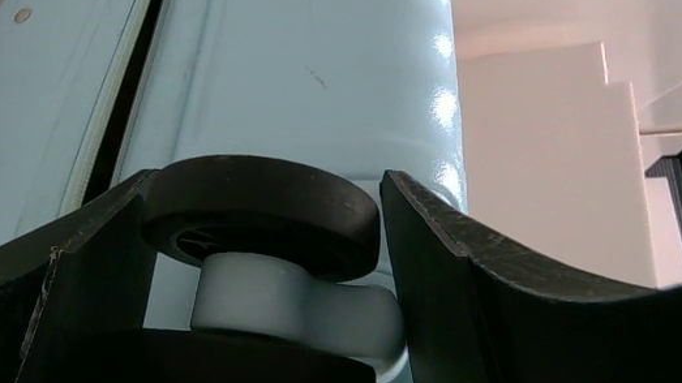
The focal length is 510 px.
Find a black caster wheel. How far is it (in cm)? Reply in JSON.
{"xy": [296, 214], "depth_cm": 9.4}
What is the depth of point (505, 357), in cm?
6.4
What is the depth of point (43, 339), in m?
0.077
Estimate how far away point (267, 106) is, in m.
0.174
